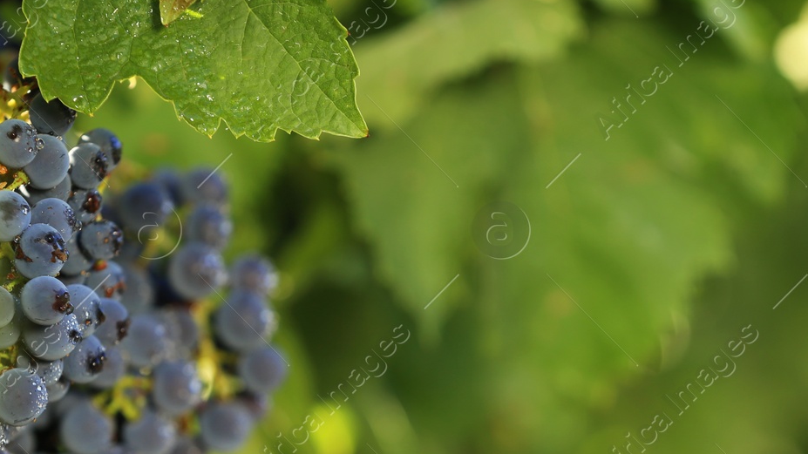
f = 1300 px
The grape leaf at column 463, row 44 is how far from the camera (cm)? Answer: 45.7 cm
